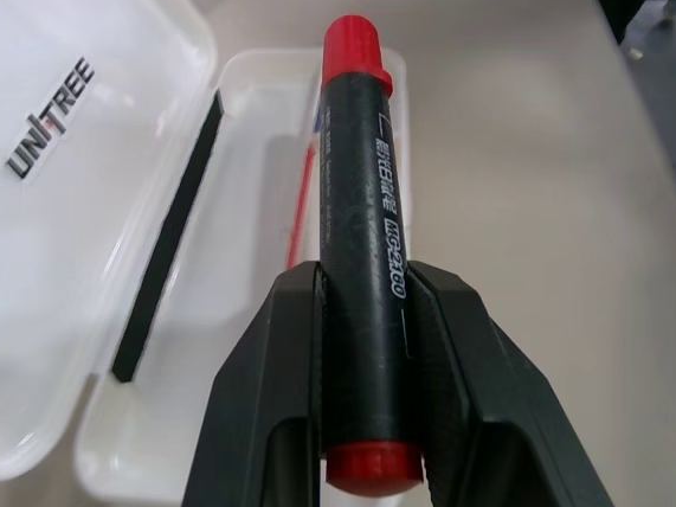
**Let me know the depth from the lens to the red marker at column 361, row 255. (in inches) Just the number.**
3.7

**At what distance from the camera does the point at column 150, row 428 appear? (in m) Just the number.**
0.152

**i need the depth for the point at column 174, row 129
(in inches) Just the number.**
7.4

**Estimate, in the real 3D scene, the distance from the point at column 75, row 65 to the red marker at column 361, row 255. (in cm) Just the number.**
12.2

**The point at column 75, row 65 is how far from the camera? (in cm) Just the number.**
14.8

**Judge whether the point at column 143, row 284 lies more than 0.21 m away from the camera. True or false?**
False

